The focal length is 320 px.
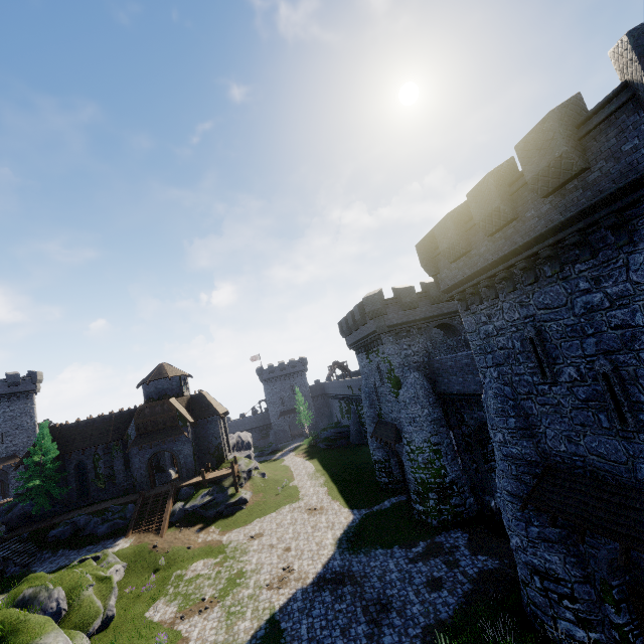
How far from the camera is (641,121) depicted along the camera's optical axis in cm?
715

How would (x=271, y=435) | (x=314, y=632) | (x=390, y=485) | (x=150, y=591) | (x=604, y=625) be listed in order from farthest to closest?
(x=271, y=435) > (x=390, y=485) > (x=150, y=591) > (x=314, y=632) > (x=604, y=625)

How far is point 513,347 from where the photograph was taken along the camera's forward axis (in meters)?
12.8

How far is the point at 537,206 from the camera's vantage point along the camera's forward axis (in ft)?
32.8

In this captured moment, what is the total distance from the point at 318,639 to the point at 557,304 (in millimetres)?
17455

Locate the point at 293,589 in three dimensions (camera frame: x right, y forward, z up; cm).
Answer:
(-165, 1848, -1534)

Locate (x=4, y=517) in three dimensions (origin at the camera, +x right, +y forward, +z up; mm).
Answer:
(-30872, 31312, -19032)

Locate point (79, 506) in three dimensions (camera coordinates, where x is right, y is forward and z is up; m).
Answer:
(-26.42, 35.16, -20.16)

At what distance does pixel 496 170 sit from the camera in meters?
11.0

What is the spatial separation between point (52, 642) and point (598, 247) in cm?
2559

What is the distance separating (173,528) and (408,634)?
75.0ft

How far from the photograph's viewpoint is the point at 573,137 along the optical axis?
842 cm

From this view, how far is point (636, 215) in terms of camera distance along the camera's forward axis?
800 cm

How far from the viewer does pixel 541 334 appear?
11391 mm

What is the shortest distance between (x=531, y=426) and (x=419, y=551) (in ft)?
40.9

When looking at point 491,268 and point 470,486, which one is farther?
point 470,486

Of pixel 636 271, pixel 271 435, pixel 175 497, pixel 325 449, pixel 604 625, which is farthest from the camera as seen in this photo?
pixel 271 435

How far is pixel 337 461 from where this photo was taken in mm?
43906

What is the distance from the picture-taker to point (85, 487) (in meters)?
36.6

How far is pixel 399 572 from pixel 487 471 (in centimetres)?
891

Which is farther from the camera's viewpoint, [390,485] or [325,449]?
[325,449]

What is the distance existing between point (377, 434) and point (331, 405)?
4515 centimetres

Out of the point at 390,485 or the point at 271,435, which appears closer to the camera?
the point at 390,485
